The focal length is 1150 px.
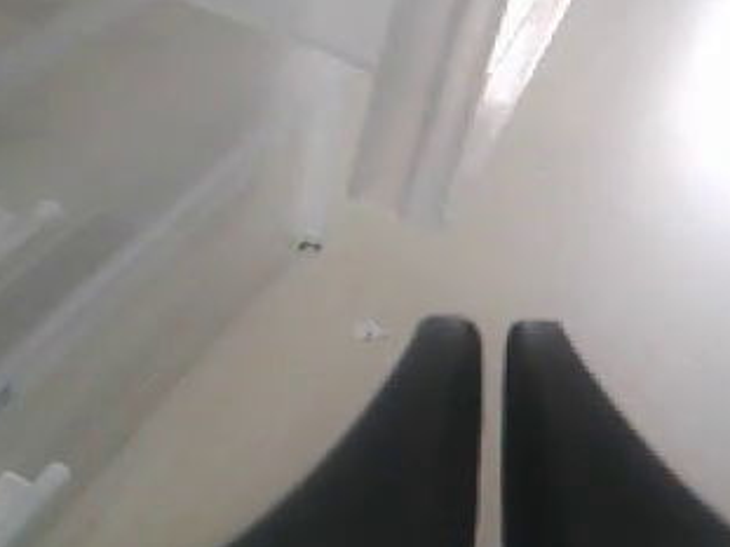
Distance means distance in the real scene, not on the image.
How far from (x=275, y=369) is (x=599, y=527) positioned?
26.2cm

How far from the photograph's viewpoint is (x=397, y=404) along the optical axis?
0.319 ft

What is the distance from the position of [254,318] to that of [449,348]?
246mm

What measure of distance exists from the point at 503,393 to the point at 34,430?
22.4 centimetres

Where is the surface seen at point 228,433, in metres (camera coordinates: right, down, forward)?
(-0.035, 0.041, 0.316)

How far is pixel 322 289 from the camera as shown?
1.196 ft

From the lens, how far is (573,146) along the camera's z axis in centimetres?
44.9

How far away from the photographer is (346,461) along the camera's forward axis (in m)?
0.09

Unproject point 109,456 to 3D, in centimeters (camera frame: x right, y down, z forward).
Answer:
(-6.2, 4.4, 30.7)

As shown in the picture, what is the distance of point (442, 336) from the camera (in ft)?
0.37

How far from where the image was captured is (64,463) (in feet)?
1.00

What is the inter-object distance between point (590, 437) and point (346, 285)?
0.914 feet

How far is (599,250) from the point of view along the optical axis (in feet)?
1.30

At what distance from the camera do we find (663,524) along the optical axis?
0.254ft

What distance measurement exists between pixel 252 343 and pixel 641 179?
0.17 metres

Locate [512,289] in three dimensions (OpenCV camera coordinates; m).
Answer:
(0.048, 0.006, 0.373)

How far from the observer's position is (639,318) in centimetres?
36.9
